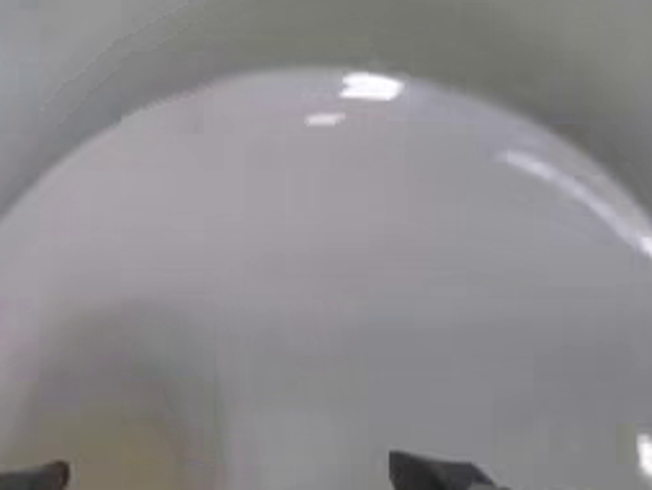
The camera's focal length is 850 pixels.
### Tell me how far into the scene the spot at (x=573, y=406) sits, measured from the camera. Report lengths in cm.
34.8

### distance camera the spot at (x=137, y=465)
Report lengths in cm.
31.8

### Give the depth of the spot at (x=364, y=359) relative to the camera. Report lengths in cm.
34.1

